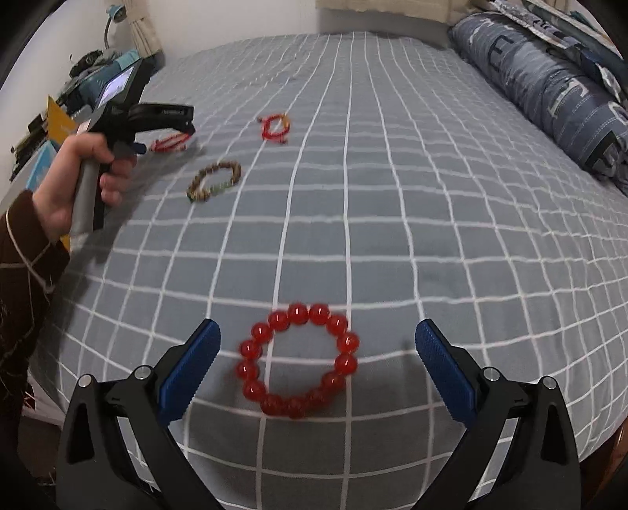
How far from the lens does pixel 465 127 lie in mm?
310

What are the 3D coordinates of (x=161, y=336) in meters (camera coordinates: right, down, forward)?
(-0.120, 0.061, 0.147)

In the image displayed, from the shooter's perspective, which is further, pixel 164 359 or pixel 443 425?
pixel 443 425

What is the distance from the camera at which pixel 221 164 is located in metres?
0.24

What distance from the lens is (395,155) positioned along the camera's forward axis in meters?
0.25

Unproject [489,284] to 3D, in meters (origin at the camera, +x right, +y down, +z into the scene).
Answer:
(0.135, 0.023, 0.159)

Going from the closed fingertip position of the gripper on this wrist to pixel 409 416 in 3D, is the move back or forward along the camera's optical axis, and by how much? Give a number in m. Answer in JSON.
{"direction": "back", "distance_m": 0.018}

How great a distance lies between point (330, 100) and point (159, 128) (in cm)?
28.9

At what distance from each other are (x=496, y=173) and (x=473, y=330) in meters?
0.21

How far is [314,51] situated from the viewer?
63.0cm

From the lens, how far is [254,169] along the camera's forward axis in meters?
0.24

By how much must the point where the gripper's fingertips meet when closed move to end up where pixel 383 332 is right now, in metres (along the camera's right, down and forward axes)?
(0.039, 0.013, 0.017)

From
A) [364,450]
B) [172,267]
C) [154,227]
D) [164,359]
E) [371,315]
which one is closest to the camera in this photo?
[164,359]

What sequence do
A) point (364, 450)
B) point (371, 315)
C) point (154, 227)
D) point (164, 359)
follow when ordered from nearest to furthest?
point (164, 359) → point (364, 450) → point (371, 315) → point (154, 227)

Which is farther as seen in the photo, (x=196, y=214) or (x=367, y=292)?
(x=196, y=214)

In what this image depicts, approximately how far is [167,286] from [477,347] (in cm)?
24.2

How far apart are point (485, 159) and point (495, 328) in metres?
0.23

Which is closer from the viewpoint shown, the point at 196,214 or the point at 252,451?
the point at 252,451

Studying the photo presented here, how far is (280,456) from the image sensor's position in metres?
0.10

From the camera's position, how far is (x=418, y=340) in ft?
0.37

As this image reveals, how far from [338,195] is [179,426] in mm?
224

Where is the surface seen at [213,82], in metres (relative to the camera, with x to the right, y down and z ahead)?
(-0.325, -0.529, 0.543)

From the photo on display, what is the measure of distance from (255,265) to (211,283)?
0.04m

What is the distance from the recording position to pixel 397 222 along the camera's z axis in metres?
0.19

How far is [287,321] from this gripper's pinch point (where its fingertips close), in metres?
0.03

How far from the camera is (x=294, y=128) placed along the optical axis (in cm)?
29.5

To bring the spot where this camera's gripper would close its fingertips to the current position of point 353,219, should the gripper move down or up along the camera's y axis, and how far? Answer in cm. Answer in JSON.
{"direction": "up", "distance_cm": 6.6}
